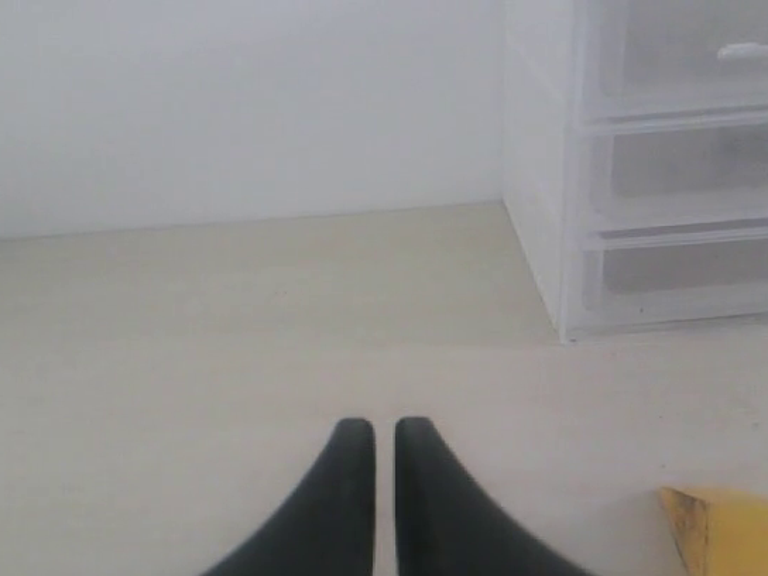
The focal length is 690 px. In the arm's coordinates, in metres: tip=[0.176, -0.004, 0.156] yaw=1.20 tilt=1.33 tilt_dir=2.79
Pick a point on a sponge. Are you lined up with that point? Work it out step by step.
Sponge: pixel (736, 549)
Spot straight below the gripper: below the picture
Gap right in the picture: about 0.131 m
Gap up in the picture: about 0.099 m
Picture right, in the arm's axes = (cos(yaw), sin(yaw)) = (cos(1.20), sin(1.20)) = (0.362, 0.932)
Picture up, in the arm's axes = (-sin(yaw), cos(yaw)) = (-0.932, 0.362)
Move = gap right * picture right + gap up * picture up = 0.131 * (0.362, 0.932) + 0.099 * (-0.932, 0.362) = (-0.045, 0.158) m
Target = tip + move = (0.176, -0.004) + (-0.045, 0.158) = (0.131, 0.154) m
Length of the move = sqrt((-0.045)^2 + 0.158^2) = 0.164 m
Lined up (within 0.02 m)? 0.164 >= 0.02, so no
